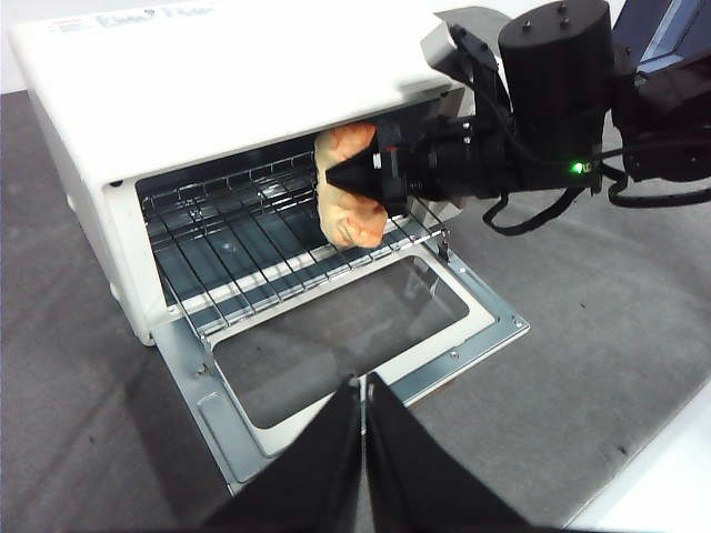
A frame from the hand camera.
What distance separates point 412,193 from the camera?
15.8 in
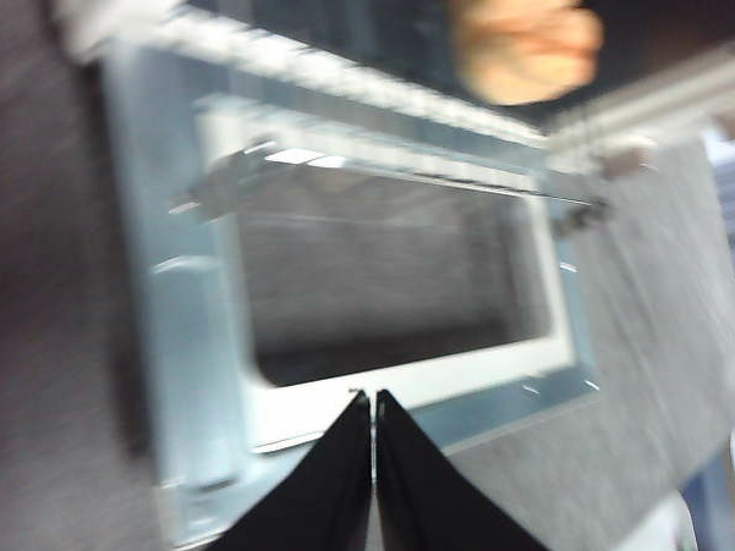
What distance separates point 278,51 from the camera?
9.5 in
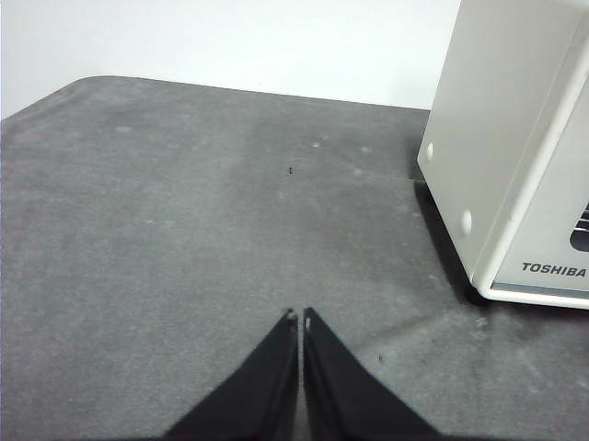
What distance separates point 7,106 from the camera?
28.0 in
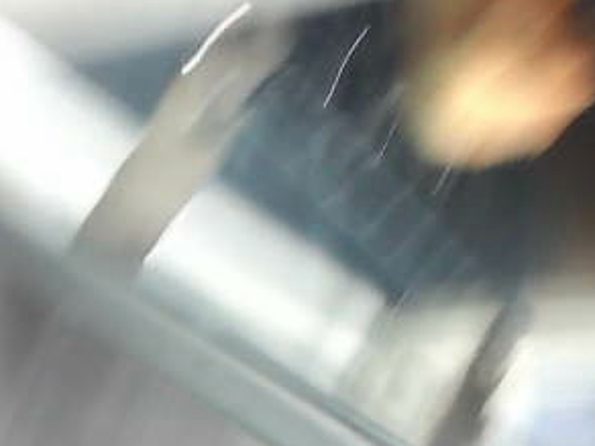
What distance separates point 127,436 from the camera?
12.3 in
